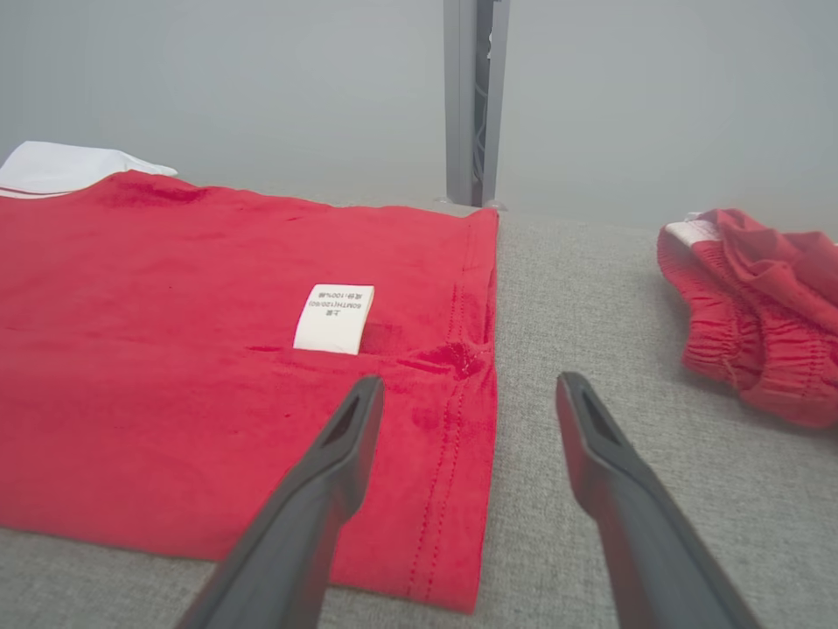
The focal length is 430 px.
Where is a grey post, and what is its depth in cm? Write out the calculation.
Pixel: (464, 96)
Opposite edges: (445, 103), (502, 103)
Span in the image = 502 - 445 = 57 px
Real span: about 7.1 cm
Depth = focal length * real span / span in the image = 430 * 7.1 / 57 = 53.6 cm
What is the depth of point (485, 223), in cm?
27.5
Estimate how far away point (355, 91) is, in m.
0.55
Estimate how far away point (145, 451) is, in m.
0.14
